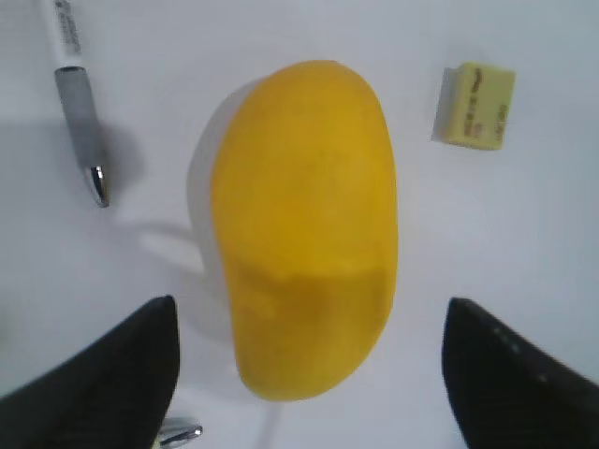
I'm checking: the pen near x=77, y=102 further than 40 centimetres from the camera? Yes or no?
no
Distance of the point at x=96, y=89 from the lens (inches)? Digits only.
7.3
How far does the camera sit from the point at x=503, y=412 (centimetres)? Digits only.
8.9
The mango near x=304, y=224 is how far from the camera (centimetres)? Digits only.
14.2
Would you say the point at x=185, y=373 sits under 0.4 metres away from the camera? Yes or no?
yes
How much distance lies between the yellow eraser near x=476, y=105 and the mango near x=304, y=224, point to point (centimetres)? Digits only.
9.2
